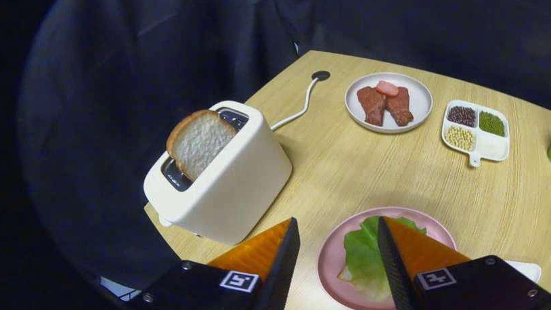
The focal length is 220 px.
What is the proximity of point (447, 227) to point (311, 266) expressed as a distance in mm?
230

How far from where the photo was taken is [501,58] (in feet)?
0.974

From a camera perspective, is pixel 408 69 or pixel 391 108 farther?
pixel 408 69

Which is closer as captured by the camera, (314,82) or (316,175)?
(316,175)

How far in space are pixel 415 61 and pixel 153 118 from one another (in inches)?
38.25

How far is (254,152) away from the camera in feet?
0.997

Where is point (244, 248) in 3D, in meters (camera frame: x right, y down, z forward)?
(-0.020, 0.058, 0.111)

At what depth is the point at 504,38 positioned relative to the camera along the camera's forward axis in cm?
24.7

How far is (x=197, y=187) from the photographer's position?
261 millimetres

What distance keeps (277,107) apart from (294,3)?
61.1 centimetres

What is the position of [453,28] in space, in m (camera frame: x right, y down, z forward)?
(0.458, -0.395, 0.359)

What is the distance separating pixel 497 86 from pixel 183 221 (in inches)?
31.99

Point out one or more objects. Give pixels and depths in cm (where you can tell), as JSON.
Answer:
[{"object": "pink plate", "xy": [332, 277], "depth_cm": 27.4}, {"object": "white toaster", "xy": [231, 183], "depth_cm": 29.2}, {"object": "wooden table", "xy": [529, 203]}]

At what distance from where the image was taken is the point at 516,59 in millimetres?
253

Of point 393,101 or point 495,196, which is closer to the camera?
point 495,196

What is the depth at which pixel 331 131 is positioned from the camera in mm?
465

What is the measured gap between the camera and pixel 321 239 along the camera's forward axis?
0.336 metres

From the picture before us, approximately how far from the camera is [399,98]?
42.7cm
